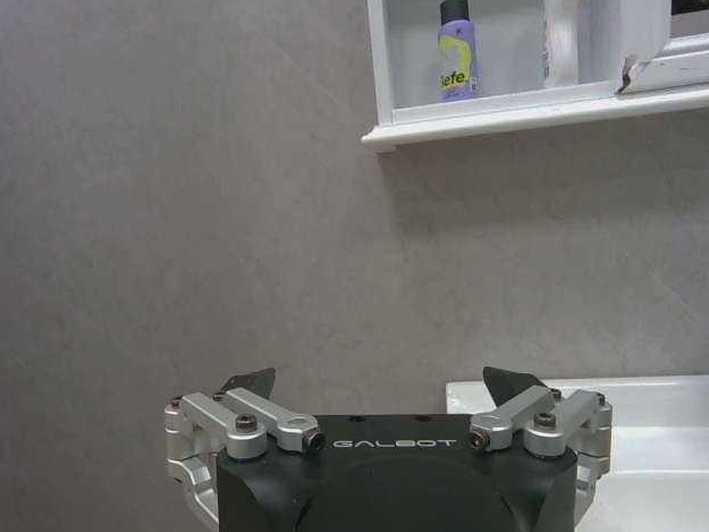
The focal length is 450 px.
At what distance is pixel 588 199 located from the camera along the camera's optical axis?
62.1 centimetres

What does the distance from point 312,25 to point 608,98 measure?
1.352 feet

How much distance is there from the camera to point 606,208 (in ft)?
2.031

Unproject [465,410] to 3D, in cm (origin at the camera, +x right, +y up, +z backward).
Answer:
(16.6, -21.5, -65.8)

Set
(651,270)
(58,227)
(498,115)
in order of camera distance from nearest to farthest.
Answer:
(498,115), (651,270), (58,227)

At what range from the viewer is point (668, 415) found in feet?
2.049

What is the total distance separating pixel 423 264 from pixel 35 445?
86.2 centimetres

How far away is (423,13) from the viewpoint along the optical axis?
0.619 meters

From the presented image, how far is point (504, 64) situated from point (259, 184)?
0.397 meters

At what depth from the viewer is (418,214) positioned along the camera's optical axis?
0.668 m

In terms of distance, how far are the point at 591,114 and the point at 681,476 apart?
46.0cm

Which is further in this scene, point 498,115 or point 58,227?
point 58,227

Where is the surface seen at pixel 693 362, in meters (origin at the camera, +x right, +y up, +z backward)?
(0.492, -0.140, -0.635)

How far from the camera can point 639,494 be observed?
0.550 meters

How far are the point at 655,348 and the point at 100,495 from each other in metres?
1.038

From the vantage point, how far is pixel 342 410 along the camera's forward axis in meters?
0.751

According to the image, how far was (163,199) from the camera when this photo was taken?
29.36 inches

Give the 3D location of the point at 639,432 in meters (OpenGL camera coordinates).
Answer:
(0.406, -0.238, -0.623)

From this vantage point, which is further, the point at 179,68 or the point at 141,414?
the point at 141,414

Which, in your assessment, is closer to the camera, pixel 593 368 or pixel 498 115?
pixel 498 115

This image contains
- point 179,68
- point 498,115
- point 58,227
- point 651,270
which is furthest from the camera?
point 58,227

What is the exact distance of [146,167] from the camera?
2.432 ft

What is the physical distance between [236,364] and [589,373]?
22.43 inches
